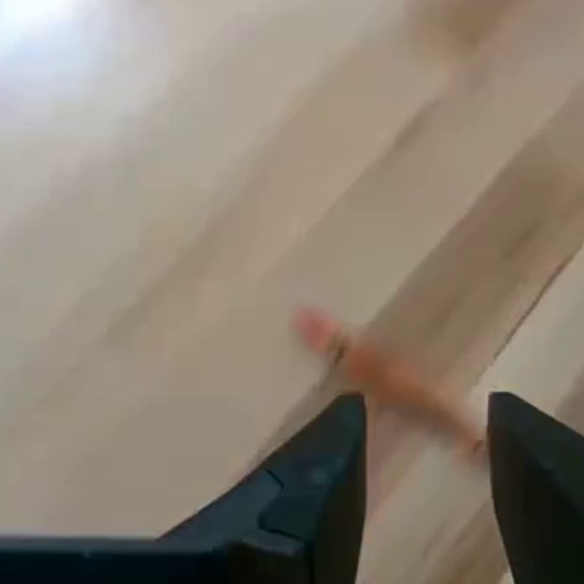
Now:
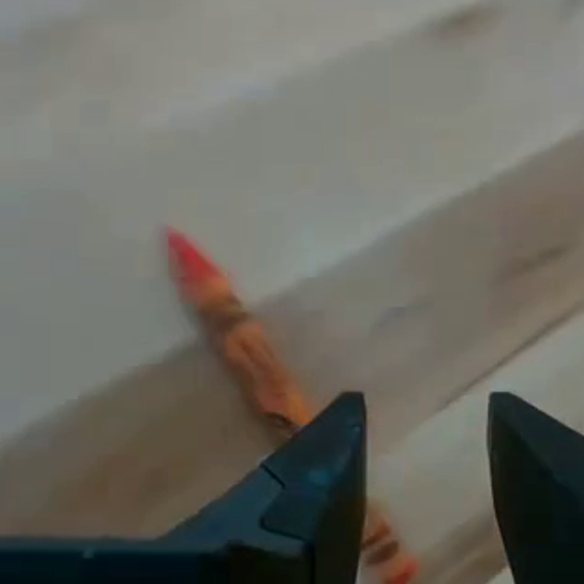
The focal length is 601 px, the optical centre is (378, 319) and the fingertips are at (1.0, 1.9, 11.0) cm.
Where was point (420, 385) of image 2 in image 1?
[475, 346]
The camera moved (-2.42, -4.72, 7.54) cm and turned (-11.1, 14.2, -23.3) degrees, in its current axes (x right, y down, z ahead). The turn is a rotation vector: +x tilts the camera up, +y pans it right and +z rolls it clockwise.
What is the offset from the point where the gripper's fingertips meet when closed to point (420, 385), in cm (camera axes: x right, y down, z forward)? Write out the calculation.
In image 1: (475, 346)
Lens distortion: small
Corrected for the turn = (475, 346) rotated by (11.1, -14.2, 23.3) degrees = (334, 238)
Parallax in y = 238 - 385 = -147 px
Pixels from centre = 238 - 319 = -81 px
Depth = (focal length * move down - pixels from centre * move ahead) / parallax = (601 * (-4.72) - (-81) * 7.54) / (-147) = (-2836.72 - (-610.74)) / (-147) = -2225.98 / (-147) = 15.1 cm
Right of the camera = (x - centre x) * depth / focal length = (420 - 378) * 15.1 / 601 = 1.1 cm
Down from the camera = (y - centre y) * depth / focal length = (385 - 319) * 15.1 / 601 = 1.7 cm
From the fingertips = (right, down, depth) - fingertips = (1.1, 1.7, 15.1) - (1.0, 1.9, 11.0) = (0.1, -0.2, 4.1) cm
Between the fingers? no
